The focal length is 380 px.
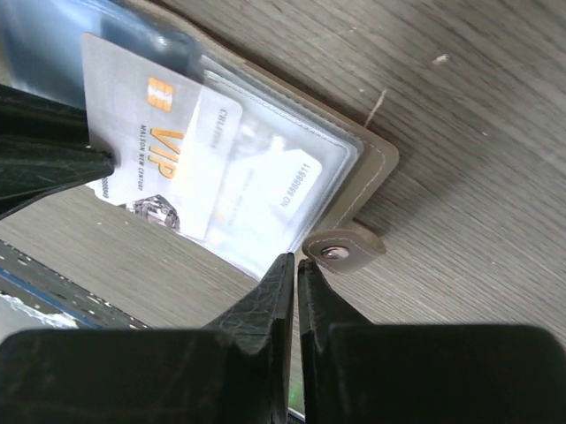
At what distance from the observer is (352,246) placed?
0.144 metres

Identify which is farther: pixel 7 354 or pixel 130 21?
pixel 130 21

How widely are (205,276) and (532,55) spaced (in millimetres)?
189

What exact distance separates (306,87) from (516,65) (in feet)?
0.195

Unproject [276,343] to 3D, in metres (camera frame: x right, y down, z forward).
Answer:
(-0.001, 0.024, 0.071)

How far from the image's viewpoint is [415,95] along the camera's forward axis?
111mm

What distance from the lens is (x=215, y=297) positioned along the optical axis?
9.38 inches

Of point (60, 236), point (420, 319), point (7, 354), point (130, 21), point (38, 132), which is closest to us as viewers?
point (7, 354)

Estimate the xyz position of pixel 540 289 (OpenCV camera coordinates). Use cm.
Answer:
(9.9, 3.0, 14.0)

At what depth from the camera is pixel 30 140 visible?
0.134 metres

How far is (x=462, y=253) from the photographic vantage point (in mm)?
143

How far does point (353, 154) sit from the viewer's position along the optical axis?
0.126m

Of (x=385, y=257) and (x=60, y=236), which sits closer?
(x=385, y=257)

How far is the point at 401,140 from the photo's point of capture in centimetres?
12.2

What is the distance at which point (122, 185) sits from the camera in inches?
6.49

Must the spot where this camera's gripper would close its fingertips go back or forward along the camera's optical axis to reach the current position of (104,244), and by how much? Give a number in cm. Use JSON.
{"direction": "forward", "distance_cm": 9.7}

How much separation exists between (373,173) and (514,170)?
4.4cm

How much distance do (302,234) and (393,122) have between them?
0.060 m

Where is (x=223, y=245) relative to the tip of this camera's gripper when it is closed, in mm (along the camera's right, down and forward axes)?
(-32, -5, 30)

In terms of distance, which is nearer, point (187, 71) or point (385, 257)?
point (187, 71)

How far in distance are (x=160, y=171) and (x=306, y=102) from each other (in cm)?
6.7

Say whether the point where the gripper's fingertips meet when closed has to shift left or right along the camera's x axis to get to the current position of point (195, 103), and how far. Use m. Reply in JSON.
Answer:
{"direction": "left", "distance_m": 0.034}

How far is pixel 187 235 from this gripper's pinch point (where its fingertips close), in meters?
0.059

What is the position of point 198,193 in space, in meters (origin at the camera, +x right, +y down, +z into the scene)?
(-0.034, -0.008, 0.158)

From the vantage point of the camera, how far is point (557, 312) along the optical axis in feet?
0.475

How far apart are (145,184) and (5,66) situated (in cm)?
8.0

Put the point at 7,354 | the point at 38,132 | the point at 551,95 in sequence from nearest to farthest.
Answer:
1. the point at 7,354
2. the point at 551,95
3. the point at 38,132
